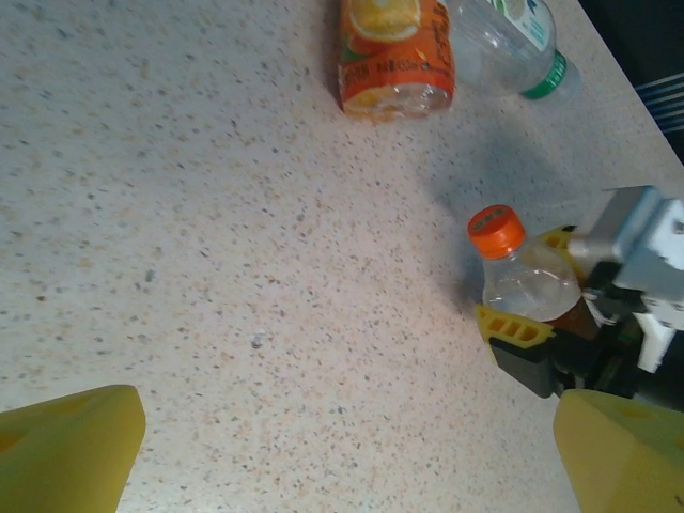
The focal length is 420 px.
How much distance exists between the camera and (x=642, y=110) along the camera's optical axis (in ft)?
1.765

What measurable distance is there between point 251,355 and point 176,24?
0.166 metres

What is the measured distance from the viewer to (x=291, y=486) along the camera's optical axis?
0.231 meters

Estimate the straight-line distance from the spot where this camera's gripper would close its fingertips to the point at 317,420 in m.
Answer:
0.162

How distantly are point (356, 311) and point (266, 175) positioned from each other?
3.88 inches

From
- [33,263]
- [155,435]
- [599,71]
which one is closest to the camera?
[33,263]

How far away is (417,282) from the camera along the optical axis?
29.1 cm

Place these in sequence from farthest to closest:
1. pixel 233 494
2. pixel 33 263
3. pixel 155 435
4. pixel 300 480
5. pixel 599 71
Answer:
pixel 599 71
pixel 300 480
pixel 233 494
pixel 155 435
pixel 33 263

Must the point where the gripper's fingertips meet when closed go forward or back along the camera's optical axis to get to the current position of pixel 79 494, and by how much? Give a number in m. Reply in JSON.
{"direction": "back", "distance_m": 0.018}

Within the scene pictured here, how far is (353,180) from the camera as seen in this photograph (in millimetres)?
258

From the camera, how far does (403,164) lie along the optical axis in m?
0.282

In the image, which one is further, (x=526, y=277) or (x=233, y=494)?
(x=526, y=277)

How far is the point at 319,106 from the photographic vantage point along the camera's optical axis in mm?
242

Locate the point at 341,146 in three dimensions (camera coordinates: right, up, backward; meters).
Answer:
(0.000, 0.066, -0.252)

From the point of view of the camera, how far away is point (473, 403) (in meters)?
0.328

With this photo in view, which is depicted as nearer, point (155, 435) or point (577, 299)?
point (155, 435)

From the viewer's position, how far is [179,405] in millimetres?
196

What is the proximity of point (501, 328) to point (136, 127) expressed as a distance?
23.1 centimetres

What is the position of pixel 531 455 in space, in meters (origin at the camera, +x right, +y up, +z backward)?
(0.175, -0.184, -0.379)

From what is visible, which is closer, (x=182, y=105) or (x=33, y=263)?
(x=33, y=263)

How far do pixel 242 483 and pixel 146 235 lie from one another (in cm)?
13.5

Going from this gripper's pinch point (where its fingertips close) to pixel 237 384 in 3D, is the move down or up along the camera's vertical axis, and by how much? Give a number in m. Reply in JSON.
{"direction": "down", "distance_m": 0.032}

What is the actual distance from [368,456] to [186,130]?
0.219 m

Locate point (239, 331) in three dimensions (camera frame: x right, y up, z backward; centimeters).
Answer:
(-5.2, -3.9, -21.4)

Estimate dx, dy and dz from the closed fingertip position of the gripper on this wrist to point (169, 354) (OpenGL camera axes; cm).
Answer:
(-8.2, -1.2, -10.0)

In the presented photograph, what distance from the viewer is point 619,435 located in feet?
0.233

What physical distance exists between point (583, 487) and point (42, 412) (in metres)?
0.106
